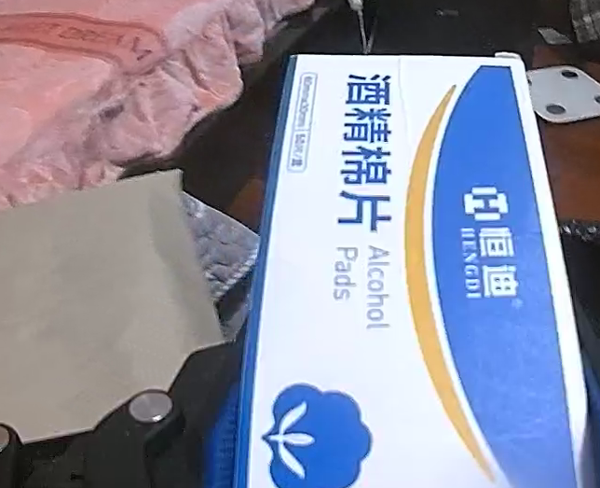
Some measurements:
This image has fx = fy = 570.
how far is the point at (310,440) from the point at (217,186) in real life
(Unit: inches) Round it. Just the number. 43
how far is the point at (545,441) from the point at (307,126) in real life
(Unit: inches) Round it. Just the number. 3
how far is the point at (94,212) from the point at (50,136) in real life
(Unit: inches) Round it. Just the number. 14
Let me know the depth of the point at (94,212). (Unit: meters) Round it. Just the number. 0.45
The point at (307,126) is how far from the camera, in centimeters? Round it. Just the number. 11
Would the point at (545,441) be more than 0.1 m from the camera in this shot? no
